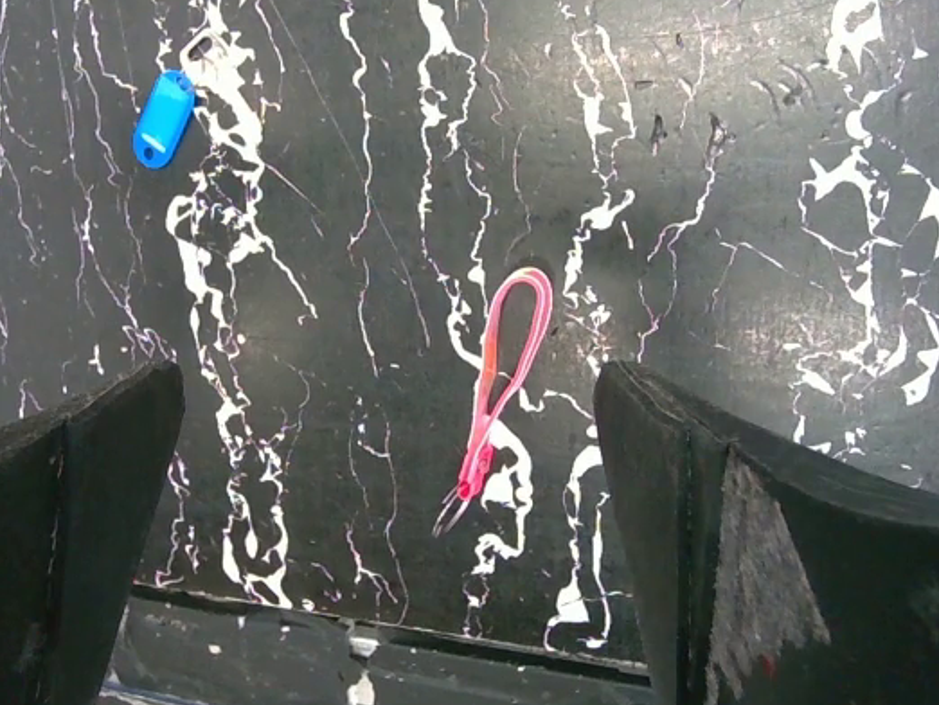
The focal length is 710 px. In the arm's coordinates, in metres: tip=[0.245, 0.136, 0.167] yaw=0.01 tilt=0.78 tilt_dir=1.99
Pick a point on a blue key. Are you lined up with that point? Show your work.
Blue key: pixel (169, 105)
Spot straight below the gripper: (532, 270)
Offset right in the picture ≈ -0.168 m
Offset up in the picture ≈ 0.069 m
Picture right, in the arm's axes = (cos(yaw), sin(yaw)) = (cos(0.01), sin(0.01)) = (1.000, 0.010)
Picture up, in the arm's axes = (-sin(yaw), cos(yaw)) = (-0.010, 1.000)
Move = offset right × picture right + offset up × picture up = -0.168 × (1.000, 0.010) + 0.069 × (-0.010, 1.000) = (-0.169, 0.067) m
Target = tip + move = (0.245, 0.136) + (-0.169, 0.067) = (0.076, 0.203) m
Length of the move = √((-0.169)² + 0.067²) = 0.182 m
Lined up (within 0.02 m)? 0.182 ≥ 0.02, so no
